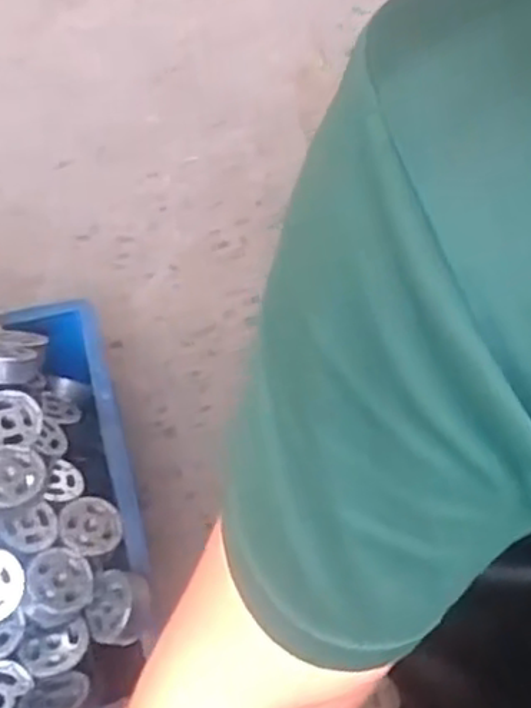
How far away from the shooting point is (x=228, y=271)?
1082mm

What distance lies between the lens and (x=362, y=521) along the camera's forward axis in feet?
0.891

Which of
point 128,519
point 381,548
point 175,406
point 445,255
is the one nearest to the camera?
point 445,255

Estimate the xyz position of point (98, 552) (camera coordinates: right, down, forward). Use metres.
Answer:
(-0.134, 0.159, 0.697)

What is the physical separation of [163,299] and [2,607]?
483mm

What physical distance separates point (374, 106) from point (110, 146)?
110.1 cm

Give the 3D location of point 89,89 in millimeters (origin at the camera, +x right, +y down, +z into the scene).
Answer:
(-285, -428, 1328)

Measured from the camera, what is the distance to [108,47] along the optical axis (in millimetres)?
1405

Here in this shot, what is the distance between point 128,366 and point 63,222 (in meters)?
0.258

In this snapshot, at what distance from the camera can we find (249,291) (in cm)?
105.9

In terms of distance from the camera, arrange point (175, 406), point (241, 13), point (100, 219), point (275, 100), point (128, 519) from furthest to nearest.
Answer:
point (241, 13)
point (275, 100)
point (100, 219)
point (175, 406)
point (128, 519)

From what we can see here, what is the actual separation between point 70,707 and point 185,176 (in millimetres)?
746

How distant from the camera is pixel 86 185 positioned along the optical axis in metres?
1.176

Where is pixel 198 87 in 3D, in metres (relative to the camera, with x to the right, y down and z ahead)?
(-0.107, -0.421, 1.294)

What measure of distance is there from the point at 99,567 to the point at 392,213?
0.561 meters

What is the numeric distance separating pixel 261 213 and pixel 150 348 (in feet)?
0.839

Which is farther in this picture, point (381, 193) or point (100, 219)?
point (100, 219)

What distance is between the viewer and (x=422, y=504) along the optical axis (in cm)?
25.9

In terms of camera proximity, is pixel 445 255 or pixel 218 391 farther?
pixel 218 391

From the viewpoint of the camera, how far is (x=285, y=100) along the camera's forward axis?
4.142 feet

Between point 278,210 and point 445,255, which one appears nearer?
point 445,255

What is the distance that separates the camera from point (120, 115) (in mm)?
1288

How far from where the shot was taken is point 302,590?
0.971ft
